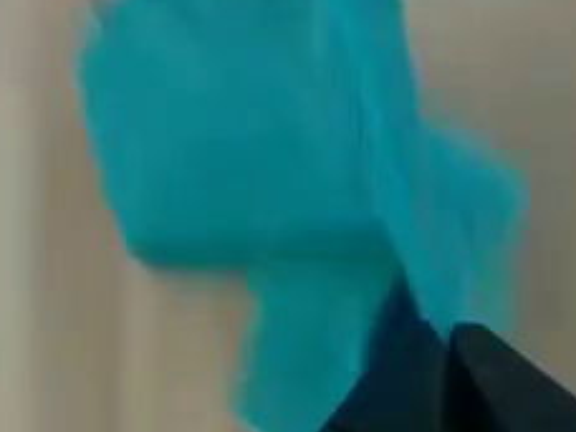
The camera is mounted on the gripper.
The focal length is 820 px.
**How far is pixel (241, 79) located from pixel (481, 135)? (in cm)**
9.5

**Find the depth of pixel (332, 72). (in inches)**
11.9

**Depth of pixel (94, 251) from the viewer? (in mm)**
352

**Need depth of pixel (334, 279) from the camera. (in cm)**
30.6

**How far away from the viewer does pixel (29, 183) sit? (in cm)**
36.9

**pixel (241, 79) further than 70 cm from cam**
No

